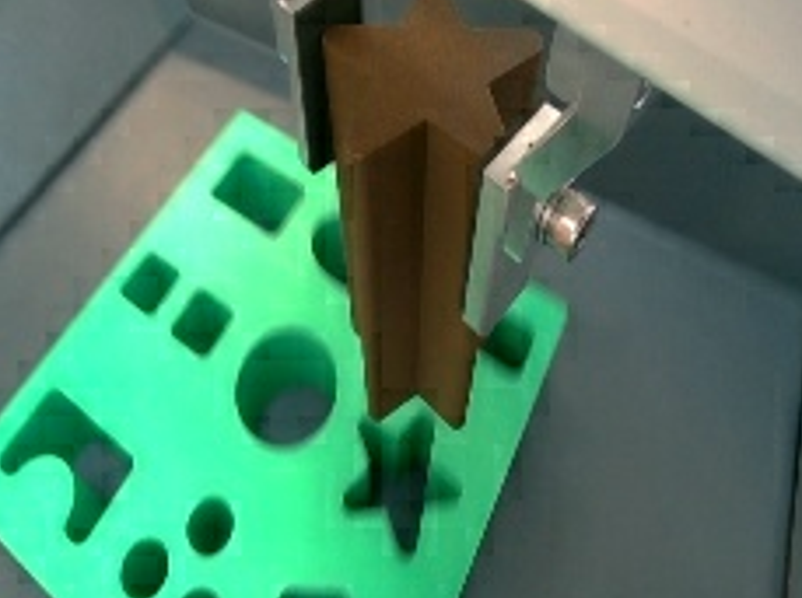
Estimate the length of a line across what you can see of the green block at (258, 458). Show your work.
True size ≈ 22.9 cm
Edges: (63, 340), (464, 582)
Apparent size = √((464 - 63)² + (582 - 340)²) = 468 px
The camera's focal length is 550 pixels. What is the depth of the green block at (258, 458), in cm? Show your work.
Distance from the camera = focal length · true size / apparent size = 550 · 22.9 / 468 = 26.9 cm
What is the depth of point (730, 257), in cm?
36.8
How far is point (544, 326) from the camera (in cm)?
29.6
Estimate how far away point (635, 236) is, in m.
0.38
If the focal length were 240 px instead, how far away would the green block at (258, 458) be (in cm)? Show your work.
Distance from the camera = focal length · true size / apparent size = 240 · 22.9 / 468 = 11.7 cm
